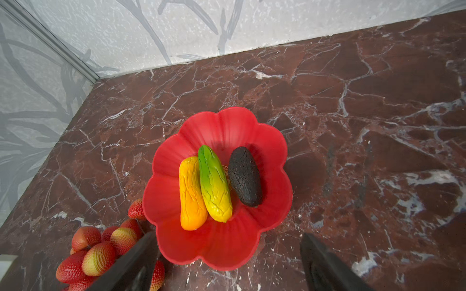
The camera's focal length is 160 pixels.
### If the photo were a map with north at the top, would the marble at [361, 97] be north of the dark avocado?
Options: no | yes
yes

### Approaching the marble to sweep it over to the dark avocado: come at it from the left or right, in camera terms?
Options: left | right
right

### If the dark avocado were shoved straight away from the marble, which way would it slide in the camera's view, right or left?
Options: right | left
left

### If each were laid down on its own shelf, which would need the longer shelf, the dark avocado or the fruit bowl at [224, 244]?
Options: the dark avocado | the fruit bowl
the fruit bowl

